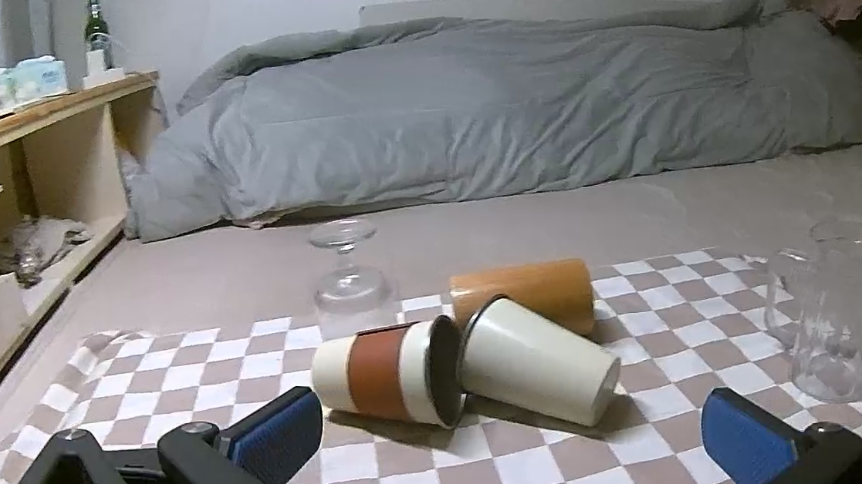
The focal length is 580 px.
Question: How wide is the orange-brown cup located at [399, 371] from the gripper's point of view?
Answer: 0.067 m.

Question: which one closer to camera, the grey duvet or the orange-brown cup located at [399, 371]?
Answer: The orange-brown cup.

Question: distance from camera to the checkered cloth?
Answer: 0.368 m.

